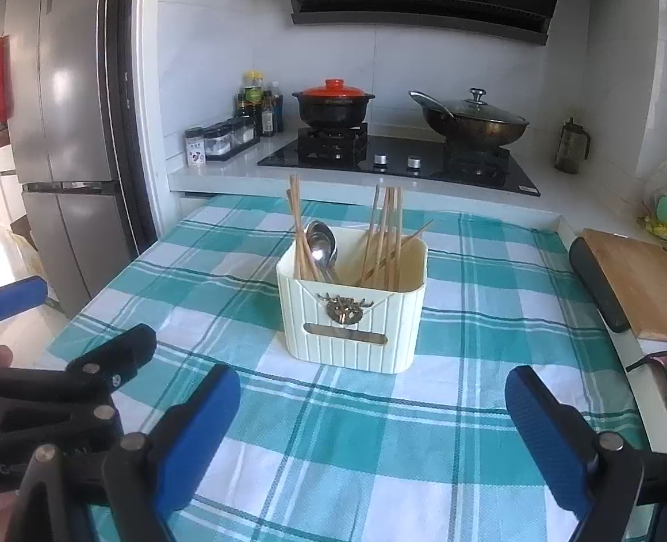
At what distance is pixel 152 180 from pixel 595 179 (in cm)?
131.0

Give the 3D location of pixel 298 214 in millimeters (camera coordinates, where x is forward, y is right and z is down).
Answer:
(440, -45, -71)

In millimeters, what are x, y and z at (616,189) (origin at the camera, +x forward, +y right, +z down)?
(726, 773, -227)

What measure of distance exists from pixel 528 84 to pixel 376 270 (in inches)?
42.03

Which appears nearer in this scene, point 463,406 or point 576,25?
point 463,406

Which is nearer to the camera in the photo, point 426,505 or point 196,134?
point 426,505

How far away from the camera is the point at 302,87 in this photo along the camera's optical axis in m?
1.225

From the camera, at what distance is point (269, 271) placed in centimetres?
59.8

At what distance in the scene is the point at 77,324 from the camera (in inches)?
18.69

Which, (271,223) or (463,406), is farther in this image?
(271,223)

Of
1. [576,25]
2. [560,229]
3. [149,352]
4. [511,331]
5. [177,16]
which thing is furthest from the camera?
[576,25]

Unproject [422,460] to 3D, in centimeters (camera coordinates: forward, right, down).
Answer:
(31.3, 8.6, 19.2)

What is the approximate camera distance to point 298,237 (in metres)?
0.440

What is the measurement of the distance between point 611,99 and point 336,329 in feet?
3.446

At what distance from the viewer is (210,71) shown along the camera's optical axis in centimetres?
96.5

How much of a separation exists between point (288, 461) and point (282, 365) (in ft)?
0.436

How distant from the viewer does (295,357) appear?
1.434ft

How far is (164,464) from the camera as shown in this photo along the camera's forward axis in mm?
70

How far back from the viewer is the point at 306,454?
0.323m

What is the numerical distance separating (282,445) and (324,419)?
0.056 meters

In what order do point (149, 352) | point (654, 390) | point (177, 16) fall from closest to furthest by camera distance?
1. point (149, 352)
2. point (654, 390)
3. point (177, 16)

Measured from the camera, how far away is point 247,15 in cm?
105.3

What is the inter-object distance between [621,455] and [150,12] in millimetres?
1055
